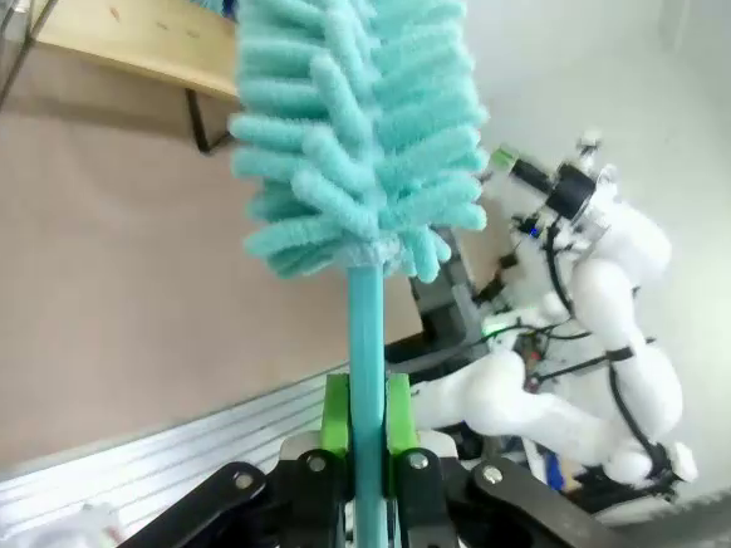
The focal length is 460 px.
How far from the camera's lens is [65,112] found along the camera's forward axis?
0.503 metres

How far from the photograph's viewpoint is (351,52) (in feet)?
0.347

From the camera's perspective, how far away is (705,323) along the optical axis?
87.22 inches

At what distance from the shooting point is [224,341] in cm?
61.1

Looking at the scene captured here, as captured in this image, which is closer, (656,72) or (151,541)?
(151,541)

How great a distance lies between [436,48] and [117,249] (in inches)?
20.90

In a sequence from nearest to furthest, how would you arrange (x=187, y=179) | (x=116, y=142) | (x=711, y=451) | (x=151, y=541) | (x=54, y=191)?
1. (x=151, y=541)
2. (x=54, y=191)
3. (x=116, y=142)
4. (x=187, y=179)
5. (x=711, y=451)

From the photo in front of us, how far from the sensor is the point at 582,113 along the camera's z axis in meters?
2.709

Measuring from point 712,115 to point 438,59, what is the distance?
10.563 feet

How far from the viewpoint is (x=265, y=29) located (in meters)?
0.112

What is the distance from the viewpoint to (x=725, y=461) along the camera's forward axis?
80.66 inches

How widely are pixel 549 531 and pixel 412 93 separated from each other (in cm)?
11.1

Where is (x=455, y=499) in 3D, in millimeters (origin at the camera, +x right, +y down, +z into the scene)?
(21, 52, 95)

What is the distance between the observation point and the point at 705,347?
2205 millimetres

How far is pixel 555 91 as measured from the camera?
2.805 m

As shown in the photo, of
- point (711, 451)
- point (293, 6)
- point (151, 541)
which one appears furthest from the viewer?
point (711, 451)

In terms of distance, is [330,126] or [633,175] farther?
[633,175]

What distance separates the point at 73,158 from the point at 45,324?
0.731 feet

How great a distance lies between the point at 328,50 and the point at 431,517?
0.112m

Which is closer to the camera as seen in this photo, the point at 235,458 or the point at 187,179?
the point at 187,179

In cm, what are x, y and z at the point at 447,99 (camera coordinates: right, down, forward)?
(2.1, -4.5, 11.2)

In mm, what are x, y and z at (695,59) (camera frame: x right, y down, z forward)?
(2224, -1462, 2259)

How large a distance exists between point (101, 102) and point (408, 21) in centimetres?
61.7
